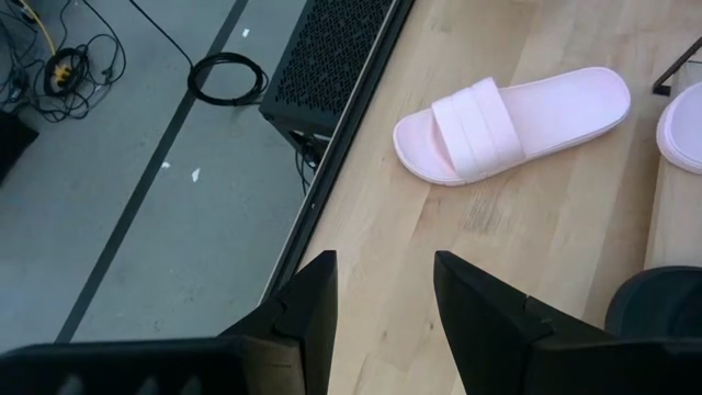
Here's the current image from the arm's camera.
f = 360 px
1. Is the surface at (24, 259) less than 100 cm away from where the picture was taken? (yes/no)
no
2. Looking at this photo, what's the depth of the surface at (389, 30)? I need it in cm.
The depth is 47 cm.
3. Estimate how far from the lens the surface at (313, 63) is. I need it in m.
Roughly 0.83 m from the viewpoint.
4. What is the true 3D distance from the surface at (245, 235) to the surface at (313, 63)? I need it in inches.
Estimated: 31 in.
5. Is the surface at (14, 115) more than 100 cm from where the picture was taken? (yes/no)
yes
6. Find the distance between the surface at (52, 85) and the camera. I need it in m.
That's 1.82 m.
